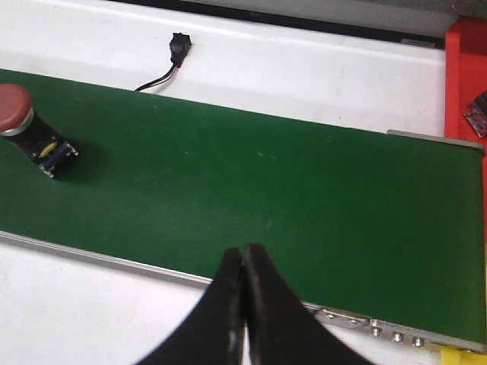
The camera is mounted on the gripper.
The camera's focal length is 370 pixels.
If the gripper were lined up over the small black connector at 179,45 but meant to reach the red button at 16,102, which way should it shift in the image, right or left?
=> Left.
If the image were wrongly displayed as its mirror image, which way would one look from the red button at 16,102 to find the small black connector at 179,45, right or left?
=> Left.
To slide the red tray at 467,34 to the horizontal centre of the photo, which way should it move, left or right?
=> Left.
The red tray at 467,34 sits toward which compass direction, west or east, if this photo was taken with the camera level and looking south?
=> West.
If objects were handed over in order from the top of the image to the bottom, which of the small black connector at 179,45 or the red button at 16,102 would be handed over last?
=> The red button.
